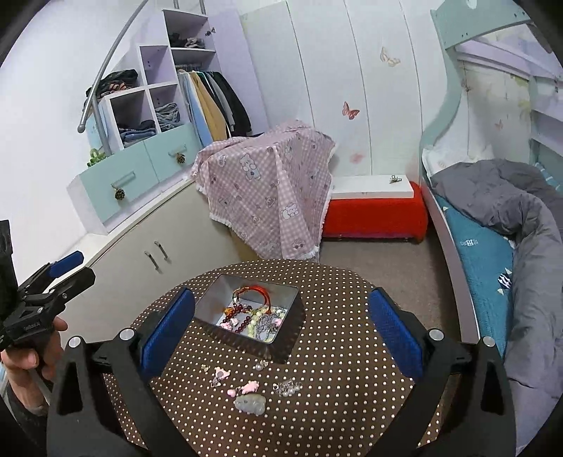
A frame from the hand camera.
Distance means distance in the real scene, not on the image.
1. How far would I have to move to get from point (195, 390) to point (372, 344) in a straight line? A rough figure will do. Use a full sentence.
Taking depth into account, point (195, 390) and point (372, 344) are 0.3 m apart.
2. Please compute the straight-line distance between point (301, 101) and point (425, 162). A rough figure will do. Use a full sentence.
The 3D distance between point (301, 101) and point (425, 162) comes to 1.0 m.
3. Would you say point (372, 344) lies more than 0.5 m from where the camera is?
Nope
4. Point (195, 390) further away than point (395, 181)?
Nope
